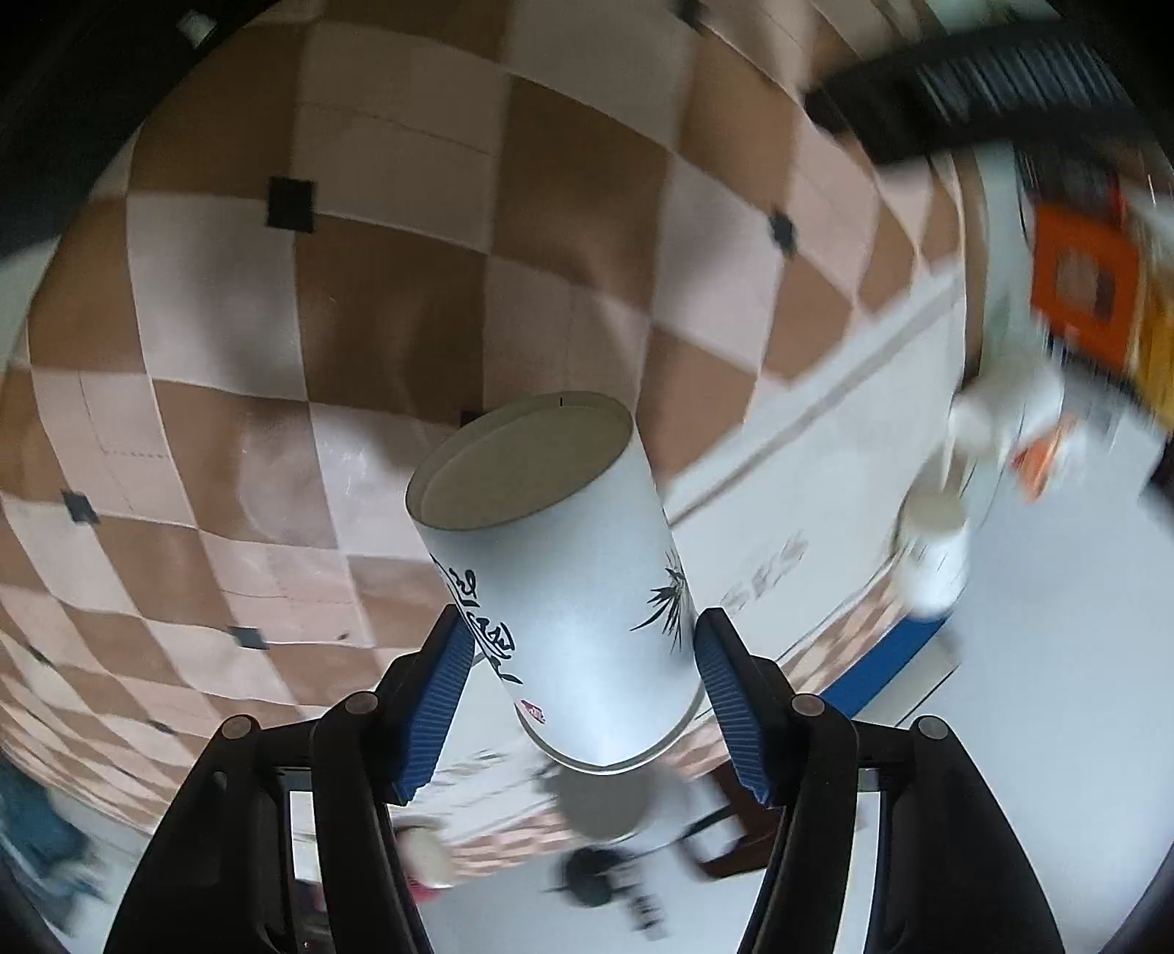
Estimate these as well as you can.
distance from camera to the checkered tablecloth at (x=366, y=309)? 97 mm
What's the depth to the white paper cup? 81 mm
Wider than 70 mm? I mean the white paper cup. (yes/no) no
how far away is the white paper cup at (x=565, y=587) from the checkered tablecloth 83 mm
